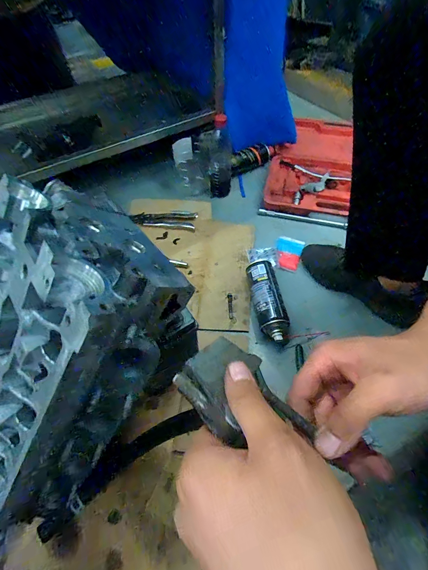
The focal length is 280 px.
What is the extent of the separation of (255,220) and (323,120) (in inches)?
19.62

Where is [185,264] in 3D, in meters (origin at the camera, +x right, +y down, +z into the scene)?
(-0.074, -0.051, 0.705)

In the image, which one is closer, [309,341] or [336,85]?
[309,341]

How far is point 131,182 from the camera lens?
2.620ft

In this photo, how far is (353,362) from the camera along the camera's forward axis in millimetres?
213

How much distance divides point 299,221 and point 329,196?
0.120 m

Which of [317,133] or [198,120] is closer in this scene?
[198,120]

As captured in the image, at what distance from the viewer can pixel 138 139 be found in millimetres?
726

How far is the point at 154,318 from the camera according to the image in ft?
0.883

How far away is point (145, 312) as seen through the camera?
0.260m

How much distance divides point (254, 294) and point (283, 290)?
0.123 m

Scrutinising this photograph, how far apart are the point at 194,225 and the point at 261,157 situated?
389 millimetres

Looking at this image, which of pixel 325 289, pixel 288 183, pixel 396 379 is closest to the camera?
pixel 396 379

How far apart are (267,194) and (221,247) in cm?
25.7

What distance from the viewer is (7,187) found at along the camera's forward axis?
24.8 centimetres

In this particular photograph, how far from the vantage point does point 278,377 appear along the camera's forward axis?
1.888 ft

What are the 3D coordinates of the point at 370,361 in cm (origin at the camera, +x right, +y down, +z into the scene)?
(11.5, 5.7, 20.5)

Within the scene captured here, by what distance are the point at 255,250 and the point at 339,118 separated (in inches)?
25.42

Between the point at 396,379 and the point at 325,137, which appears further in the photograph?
the point at 325,137

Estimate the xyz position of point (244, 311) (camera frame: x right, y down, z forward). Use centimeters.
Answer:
(7.0, 6.0, 62.9)

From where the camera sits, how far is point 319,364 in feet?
0.761

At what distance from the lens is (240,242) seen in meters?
0.755

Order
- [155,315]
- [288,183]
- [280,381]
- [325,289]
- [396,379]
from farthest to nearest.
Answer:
[288,183], [325,289], [280,381], [155,315], [396,379]
